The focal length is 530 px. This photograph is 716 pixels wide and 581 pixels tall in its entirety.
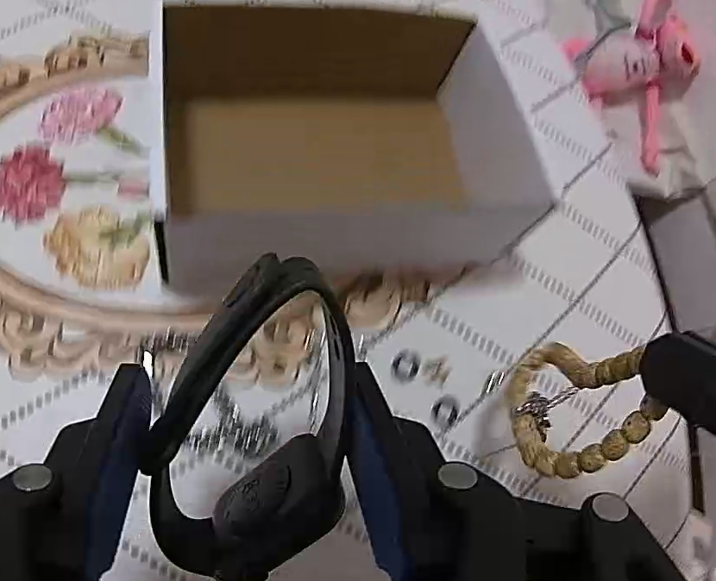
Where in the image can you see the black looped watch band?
(254, 427)

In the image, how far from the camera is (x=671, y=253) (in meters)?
0.821

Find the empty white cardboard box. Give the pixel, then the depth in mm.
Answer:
[348,246], 234 mm

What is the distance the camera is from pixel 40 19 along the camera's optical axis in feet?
0.861

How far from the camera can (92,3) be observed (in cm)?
27.8

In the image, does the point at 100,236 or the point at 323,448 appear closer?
the point at 323,448

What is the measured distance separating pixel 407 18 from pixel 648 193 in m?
0.665

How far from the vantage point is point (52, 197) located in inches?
9.05

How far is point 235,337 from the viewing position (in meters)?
0.113

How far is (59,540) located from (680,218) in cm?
96.2

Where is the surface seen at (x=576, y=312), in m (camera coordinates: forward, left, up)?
(0.300, -0.133, -0.015)

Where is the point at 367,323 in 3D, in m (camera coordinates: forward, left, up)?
(0.259, -0.005, -0.016)

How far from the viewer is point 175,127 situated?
262 millimetres

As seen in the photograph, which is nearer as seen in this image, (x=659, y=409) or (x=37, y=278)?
(x=659, y=409)

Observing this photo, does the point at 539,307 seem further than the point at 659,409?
Yes

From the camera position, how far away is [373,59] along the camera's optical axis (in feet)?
0.919

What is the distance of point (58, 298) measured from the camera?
0.216 meters

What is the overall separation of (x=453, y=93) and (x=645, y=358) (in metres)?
0.209

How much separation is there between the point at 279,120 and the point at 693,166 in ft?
2.491
